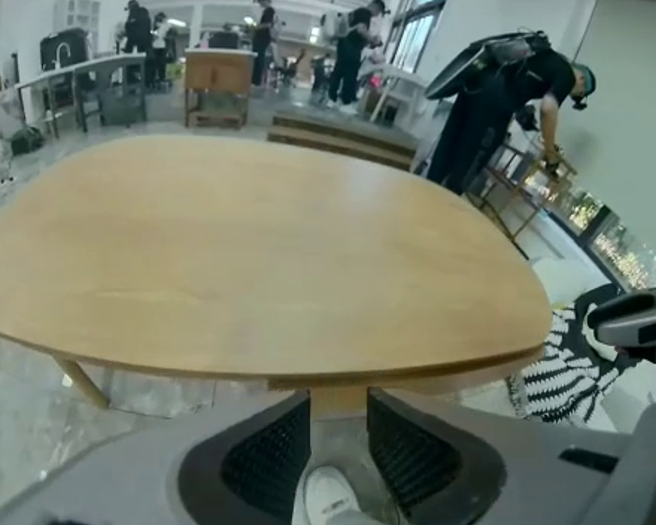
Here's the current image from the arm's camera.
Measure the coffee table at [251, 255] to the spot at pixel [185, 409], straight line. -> approximately 48.6 cm
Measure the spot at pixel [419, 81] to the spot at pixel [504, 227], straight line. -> approximately 209.6 cm
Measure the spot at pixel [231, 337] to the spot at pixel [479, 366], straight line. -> approximately 22.4 cm
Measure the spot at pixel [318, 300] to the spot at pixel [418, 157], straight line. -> approximately 263.5 cm
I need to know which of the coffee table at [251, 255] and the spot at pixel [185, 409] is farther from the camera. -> the spot at pixel [185, 409]
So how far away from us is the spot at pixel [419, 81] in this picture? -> approximately 225.3 cm
